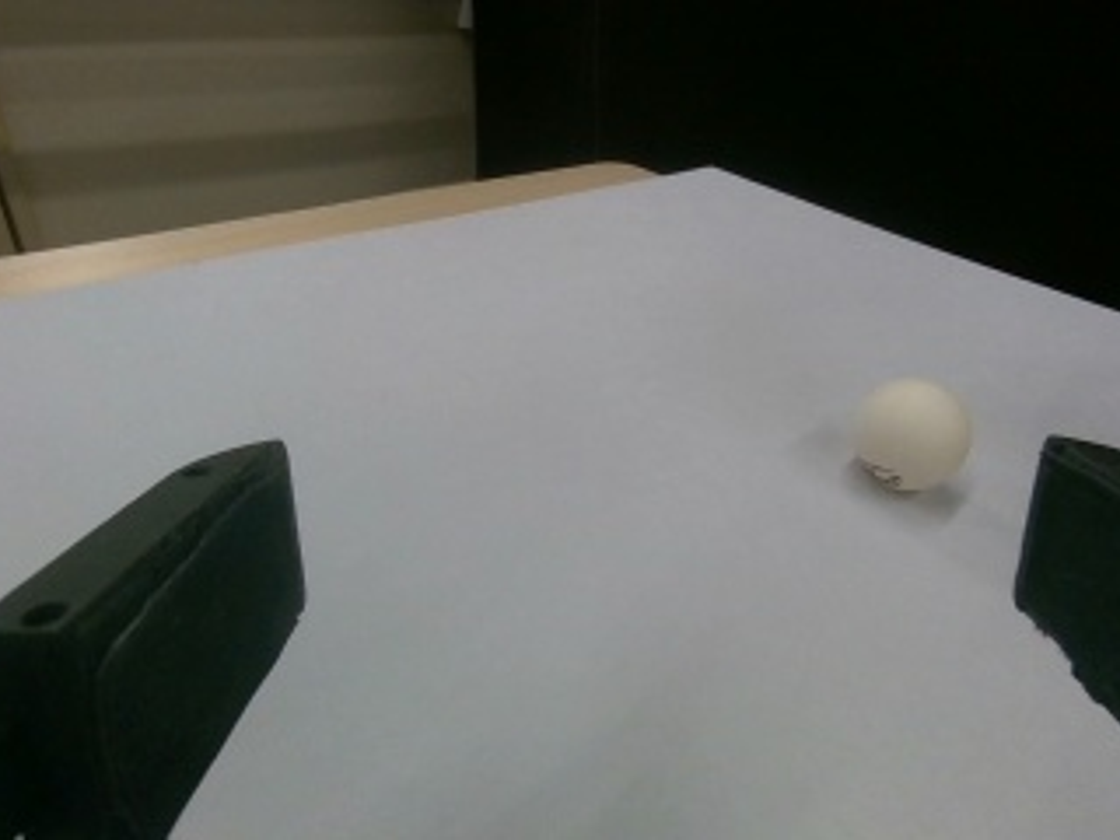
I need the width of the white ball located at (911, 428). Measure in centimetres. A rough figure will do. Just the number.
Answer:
4
